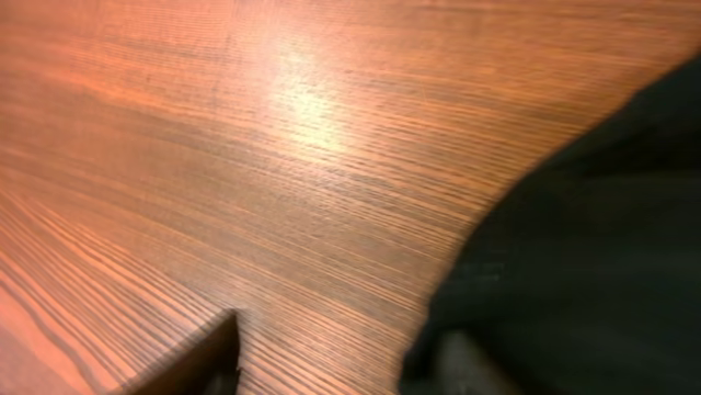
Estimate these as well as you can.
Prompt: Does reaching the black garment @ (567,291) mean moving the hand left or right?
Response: right

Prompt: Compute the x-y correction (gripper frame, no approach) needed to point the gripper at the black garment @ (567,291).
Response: right 10.5 cm, then down 4.0 cm

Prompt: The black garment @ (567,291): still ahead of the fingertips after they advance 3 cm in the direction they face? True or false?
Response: true

